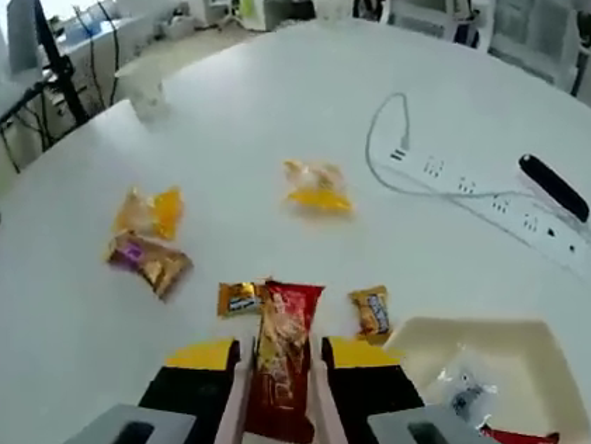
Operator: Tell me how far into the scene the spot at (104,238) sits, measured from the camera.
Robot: Maybe 26.1 cm.
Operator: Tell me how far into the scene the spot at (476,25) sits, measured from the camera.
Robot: Maybe 128.8 cm.
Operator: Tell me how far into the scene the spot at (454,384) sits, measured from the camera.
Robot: Maybe 15.3 cm.
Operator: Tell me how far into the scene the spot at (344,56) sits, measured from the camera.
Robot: Maybe 52.0 cm.
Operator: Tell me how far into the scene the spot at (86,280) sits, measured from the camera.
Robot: Maybe 22.8 cm.
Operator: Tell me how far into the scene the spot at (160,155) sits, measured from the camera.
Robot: Maybe 34.1 cm.
